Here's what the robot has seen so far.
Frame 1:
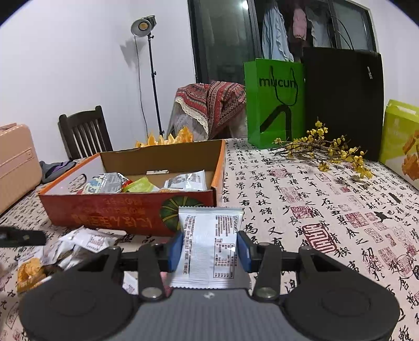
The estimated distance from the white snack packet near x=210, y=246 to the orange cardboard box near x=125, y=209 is 0.15 metres.
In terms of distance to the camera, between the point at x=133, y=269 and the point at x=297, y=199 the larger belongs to the point at x=297, y=199.
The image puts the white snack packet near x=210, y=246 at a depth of 0.13 metres.
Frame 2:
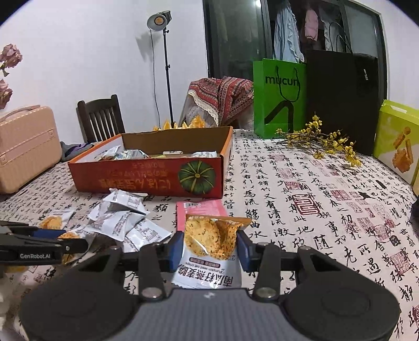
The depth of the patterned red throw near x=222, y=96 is 1.11 metres.
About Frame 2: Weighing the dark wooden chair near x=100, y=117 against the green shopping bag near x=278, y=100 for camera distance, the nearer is the green shopping bag.
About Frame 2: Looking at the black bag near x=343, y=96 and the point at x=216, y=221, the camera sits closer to the point at x=216, y=221.
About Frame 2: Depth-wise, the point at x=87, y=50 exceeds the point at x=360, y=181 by 0.44 metres.
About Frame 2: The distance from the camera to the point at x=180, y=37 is 1.47 metres.
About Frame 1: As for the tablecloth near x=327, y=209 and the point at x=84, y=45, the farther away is the point at x=84, y=45.
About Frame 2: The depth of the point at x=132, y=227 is 0.24 metres.
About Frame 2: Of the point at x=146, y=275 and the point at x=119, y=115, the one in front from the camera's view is the point at x=146, y=275.
